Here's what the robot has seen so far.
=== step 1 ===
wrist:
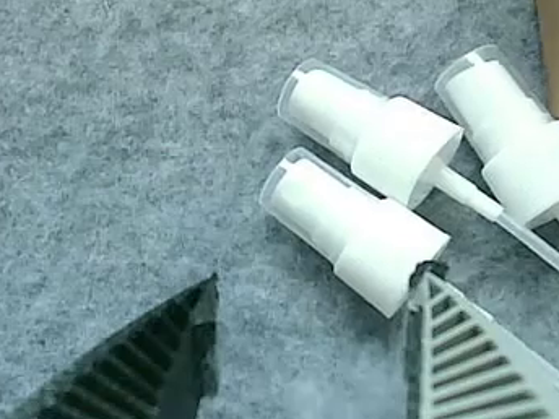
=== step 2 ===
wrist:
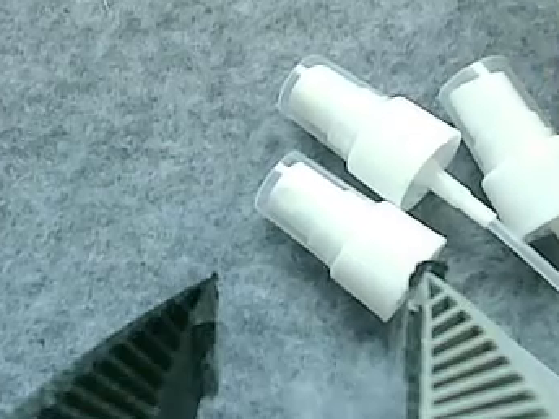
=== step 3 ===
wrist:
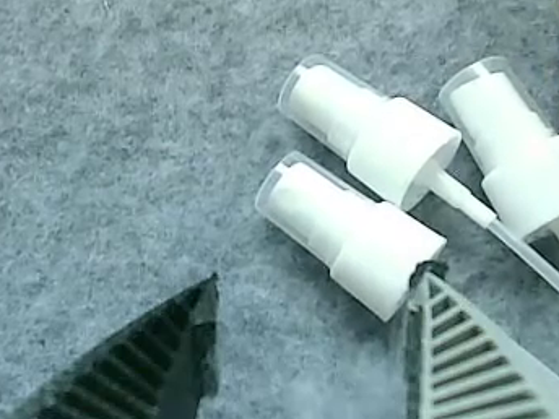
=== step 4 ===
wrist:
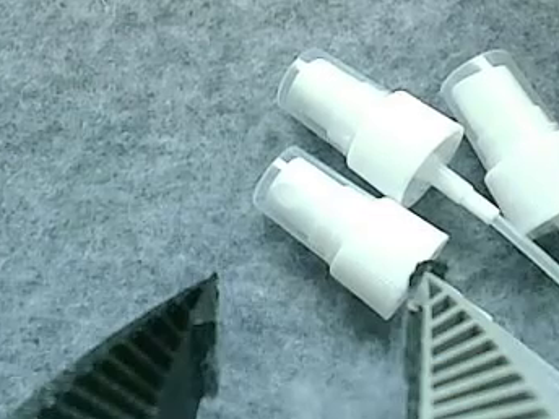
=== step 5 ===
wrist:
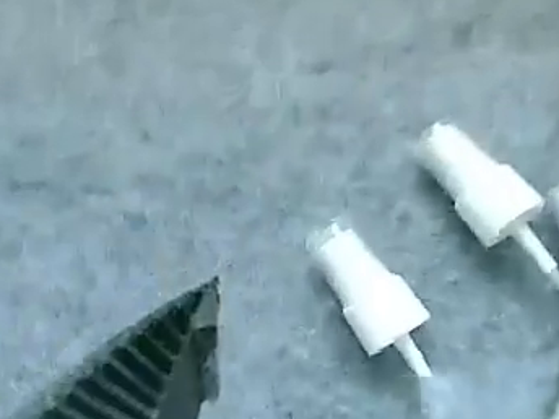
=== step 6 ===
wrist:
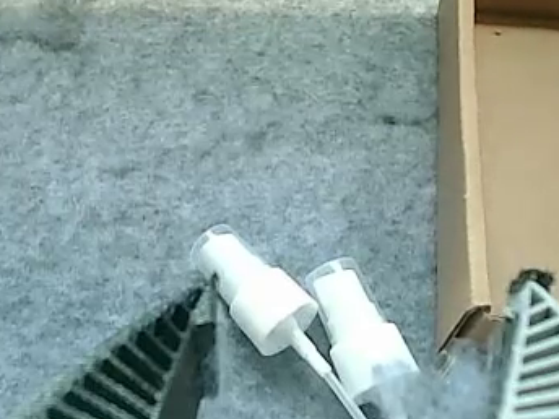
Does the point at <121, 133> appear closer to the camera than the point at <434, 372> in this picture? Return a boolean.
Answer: false
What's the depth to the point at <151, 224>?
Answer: About 0.255 metres from the camera.
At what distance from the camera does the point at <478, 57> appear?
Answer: Roughly 0.291 metres.
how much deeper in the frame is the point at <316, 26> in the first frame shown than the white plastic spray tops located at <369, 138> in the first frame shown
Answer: It's 0.032 metres farther away.
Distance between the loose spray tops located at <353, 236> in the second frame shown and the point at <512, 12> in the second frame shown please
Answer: Roughly 0.080 metres in a straight line.
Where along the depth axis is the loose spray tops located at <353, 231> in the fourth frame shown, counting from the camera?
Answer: I'd say 0.158 metres.
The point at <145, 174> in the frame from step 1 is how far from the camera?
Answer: Estimated at 0.191 metres.
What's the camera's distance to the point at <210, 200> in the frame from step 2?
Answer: Around 0.187 metres.
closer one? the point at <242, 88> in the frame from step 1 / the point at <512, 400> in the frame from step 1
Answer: It's the point at <512, 400> in the frame from step 1.
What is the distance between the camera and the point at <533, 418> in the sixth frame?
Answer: Its depth is about 0.096 metres.
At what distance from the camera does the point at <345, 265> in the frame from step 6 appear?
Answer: I'd say 0.249 metres.
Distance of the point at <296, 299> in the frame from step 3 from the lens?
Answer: 0.178 metres.
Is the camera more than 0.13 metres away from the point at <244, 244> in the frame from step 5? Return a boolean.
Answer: true
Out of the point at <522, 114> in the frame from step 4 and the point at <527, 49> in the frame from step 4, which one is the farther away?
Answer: The point at <527, 49> in the frame from step 4 is the farther one.
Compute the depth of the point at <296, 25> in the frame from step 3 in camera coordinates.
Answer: About 0.199 metres from the camera.
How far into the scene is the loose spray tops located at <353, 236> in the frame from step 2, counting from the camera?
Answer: About 0.161 metres.
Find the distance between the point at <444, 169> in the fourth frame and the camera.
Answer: 0.166 metres.
